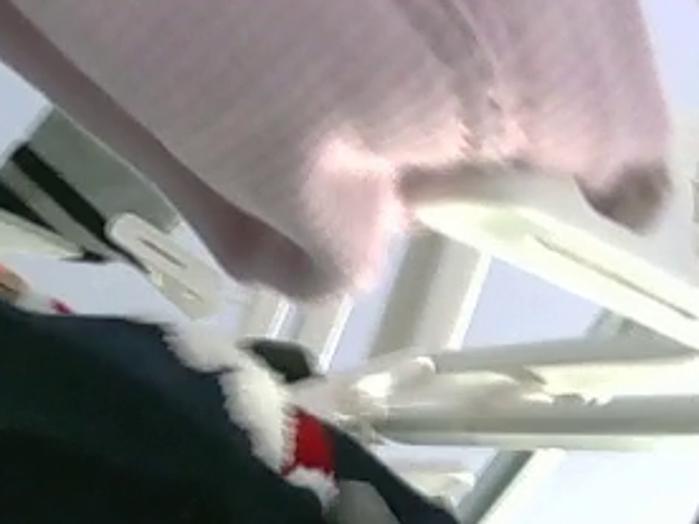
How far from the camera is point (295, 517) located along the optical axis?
0.126 meters

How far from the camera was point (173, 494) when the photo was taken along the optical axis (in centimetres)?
12.2

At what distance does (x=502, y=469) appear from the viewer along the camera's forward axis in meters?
0.397

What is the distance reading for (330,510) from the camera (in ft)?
0.413

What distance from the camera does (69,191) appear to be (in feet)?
1.077
